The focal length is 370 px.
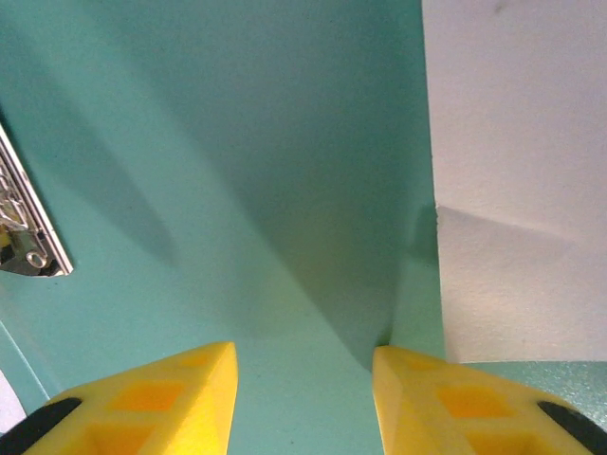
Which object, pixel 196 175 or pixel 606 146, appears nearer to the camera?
pixel 606 146

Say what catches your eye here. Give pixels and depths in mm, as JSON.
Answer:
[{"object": "clip", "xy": [24, 227], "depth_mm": 102}]

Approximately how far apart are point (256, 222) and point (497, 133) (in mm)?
50

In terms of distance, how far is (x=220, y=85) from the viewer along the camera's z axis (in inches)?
2.82

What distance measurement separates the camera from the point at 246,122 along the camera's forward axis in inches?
2.90

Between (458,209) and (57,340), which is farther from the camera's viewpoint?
(57,340)

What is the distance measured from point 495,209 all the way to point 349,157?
0.028 metres

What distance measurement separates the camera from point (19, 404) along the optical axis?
167 millimetres

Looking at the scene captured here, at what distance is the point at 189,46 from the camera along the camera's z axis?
0.228 ft

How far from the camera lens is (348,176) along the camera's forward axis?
0.240ft

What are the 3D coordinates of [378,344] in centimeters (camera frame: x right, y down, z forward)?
(1.9, 2.9, 9.1)

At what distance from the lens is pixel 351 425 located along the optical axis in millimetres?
109

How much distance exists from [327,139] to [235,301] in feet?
0.164

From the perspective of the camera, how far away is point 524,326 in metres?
0.077

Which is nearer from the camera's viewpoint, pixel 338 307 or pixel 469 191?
pixel 469 191

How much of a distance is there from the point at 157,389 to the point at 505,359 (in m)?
0.074

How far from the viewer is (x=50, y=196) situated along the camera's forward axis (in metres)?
0.098

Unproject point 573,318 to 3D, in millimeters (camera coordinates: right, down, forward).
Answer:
(54, 18, 74)
